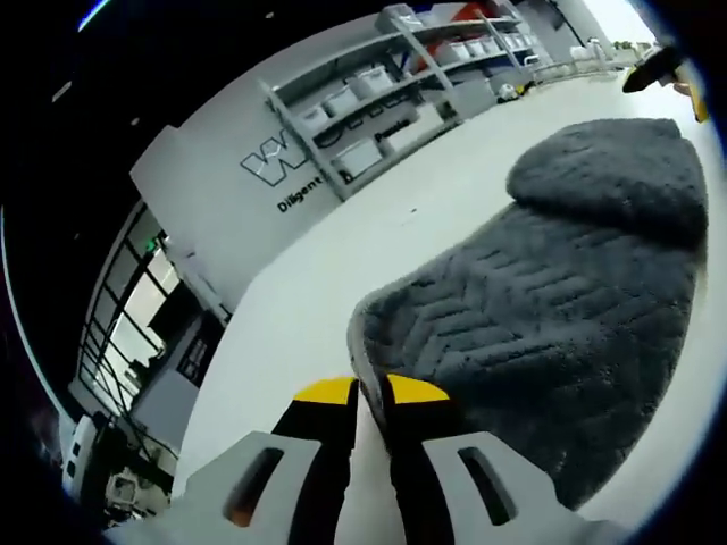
Range to the point at (451, 219)? Answer: From the lens, the point at (451, 219) is about 247 millimetres away.
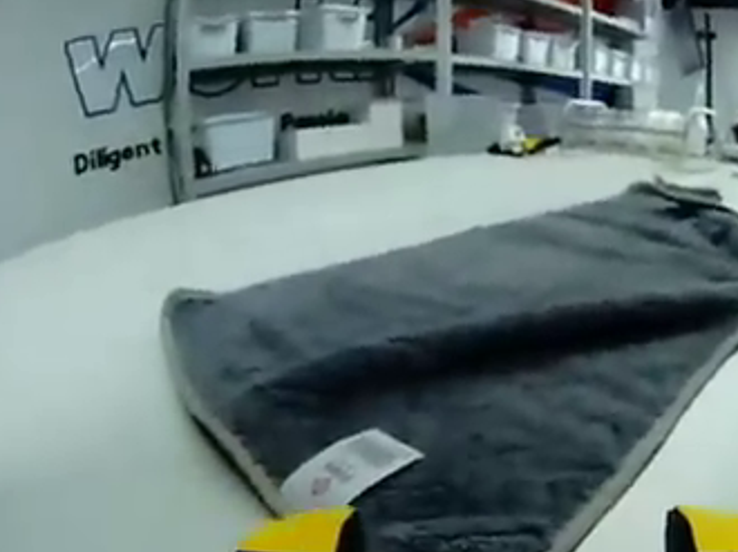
Range to the point at (325, 206)? Answer: From the lens, the point at (325, 206) is about 762 millimetres away.
